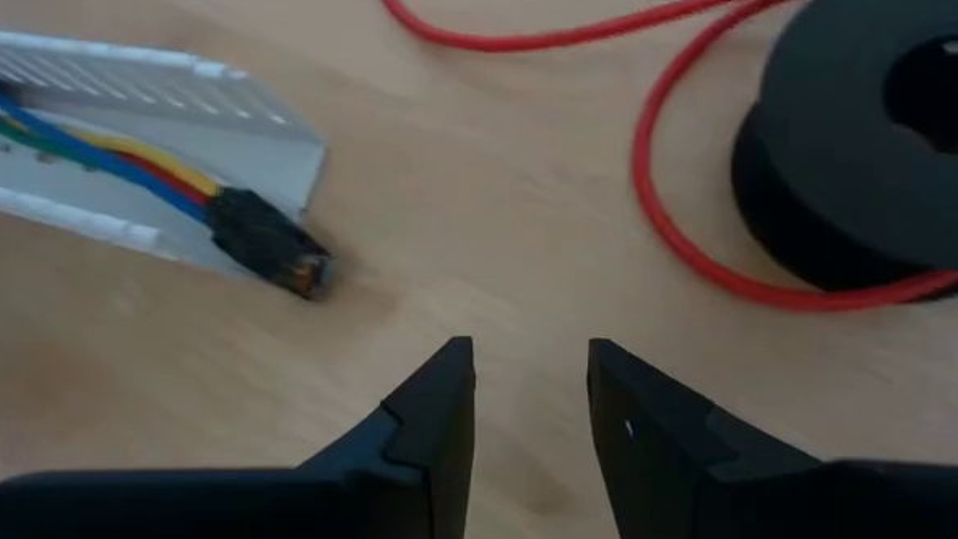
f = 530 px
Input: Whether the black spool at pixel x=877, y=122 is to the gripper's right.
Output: yes
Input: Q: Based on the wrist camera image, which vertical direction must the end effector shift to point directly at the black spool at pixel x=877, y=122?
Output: Move the hand up.
